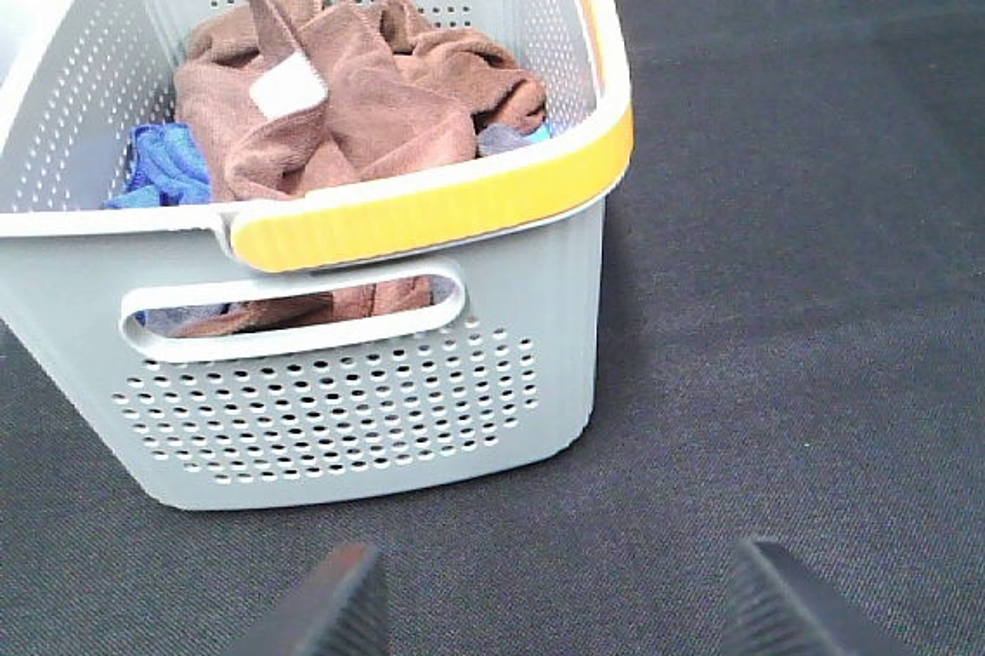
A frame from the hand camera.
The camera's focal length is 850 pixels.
Query: If the hand keeps moving straight where it points, how far until the fingertips are level with the blue cloth near (165, 165)? No need to be exact. Say it as you would aloud.
Result: Thirty-nine centimetres
Query: Horizontally speaking, is the blue cloth near (165, 165) right of the tool tip?
Result: No
Query: wrist camera: gripper needs up or down to point at the blue cloth near (165, 165)?
Result: Up
